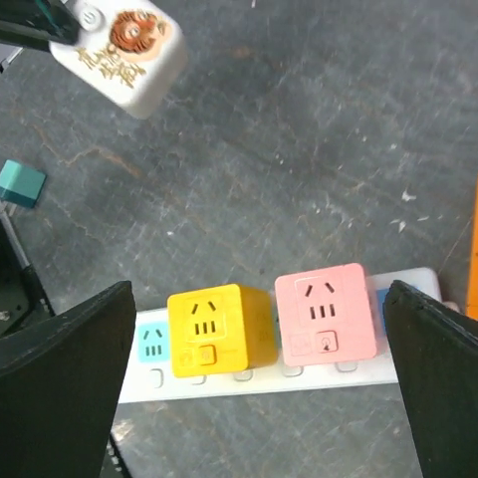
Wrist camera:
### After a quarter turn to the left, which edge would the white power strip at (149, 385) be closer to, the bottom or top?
bottom

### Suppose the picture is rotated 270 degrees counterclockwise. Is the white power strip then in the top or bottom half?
top

